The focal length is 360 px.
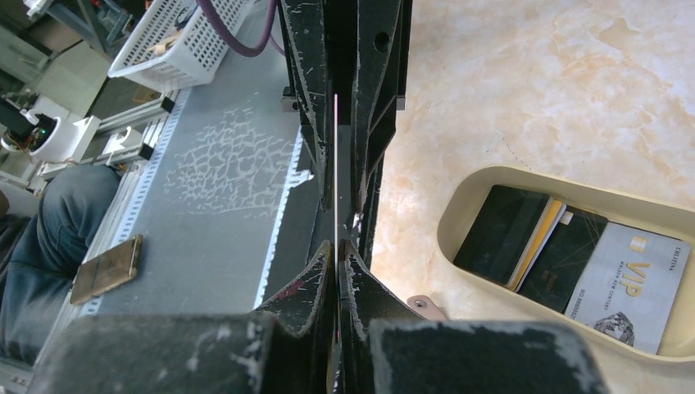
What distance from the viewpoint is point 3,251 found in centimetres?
81.2

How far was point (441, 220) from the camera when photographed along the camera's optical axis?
0.31 m

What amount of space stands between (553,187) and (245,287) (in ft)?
1.15

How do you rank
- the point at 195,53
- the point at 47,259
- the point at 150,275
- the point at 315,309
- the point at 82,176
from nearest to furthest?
the point at 315,309
the point at 150,275
the point at 195,53
the point at 82,176
the point at 47,259

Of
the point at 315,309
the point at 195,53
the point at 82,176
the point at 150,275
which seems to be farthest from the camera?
the point at 82,176

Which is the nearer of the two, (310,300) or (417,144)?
(310,300)

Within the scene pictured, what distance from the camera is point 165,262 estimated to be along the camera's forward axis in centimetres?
53.9

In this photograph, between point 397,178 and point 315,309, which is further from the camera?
point 397,178

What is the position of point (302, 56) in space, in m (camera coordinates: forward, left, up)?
(0.168, 0.022, 0.068)

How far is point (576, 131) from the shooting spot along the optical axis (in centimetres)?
32.8

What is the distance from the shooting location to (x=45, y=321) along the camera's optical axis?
713 millimetres

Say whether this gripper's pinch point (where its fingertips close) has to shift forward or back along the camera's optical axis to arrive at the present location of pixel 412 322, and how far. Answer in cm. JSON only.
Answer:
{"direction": "back", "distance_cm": 11.5}

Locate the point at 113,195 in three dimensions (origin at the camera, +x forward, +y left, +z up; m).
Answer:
(0.727, 0.485, 0.008)

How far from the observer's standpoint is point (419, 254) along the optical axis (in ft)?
1.16

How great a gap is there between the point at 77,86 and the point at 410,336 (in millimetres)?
4857

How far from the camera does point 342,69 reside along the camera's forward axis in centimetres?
19.9

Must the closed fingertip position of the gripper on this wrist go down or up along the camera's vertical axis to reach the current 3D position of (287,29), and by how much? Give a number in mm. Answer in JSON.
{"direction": "up", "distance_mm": 101}

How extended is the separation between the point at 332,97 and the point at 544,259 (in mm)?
223

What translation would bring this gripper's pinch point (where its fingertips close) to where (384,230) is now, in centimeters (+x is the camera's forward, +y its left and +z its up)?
(23.5, -4.4, -1.3)

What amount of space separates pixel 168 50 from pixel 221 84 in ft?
0.35

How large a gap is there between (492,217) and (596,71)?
185 mm

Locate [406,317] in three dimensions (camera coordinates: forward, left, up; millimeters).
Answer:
(74, -12, -24)

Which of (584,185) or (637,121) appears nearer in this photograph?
(584,185)

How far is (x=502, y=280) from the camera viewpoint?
28.1 cm

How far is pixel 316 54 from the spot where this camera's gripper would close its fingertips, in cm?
9.1

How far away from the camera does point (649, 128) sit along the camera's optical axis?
29.9 cm

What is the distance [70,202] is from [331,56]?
766mm
